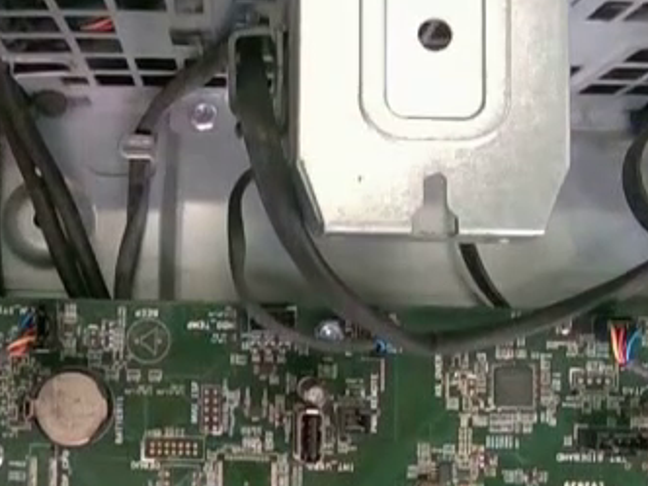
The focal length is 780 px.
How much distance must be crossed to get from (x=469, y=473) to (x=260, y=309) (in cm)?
7.4

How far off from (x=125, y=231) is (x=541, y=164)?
0.422 feet

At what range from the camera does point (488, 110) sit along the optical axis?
14.3cm

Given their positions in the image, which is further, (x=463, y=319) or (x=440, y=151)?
(x=463, y=319)

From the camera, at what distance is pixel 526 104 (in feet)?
0.474

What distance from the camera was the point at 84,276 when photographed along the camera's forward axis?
0.222 m

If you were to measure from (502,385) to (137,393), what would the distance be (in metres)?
0.102

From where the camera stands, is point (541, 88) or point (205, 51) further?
point (205, 51)

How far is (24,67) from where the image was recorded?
0.685 feet

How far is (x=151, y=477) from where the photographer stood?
8.14 inches

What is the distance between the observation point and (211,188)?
233 millimetres

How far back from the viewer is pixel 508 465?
0.219 m

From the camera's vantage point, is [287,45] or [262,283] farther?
[262,283]

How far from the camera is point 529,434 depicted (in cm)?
22.1

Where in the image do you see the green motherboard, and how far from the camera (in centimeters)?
[379,469], 21.5 centimeters

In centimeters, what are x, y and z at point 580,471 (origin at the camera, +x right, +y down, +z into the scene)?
(7.1, 6.4, 22.2)

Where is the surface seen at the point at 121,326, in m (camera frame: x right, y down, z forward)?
(-0.056, 0.023, 0.211)

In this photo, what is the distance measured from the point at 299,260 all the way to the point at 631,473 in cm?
12.6
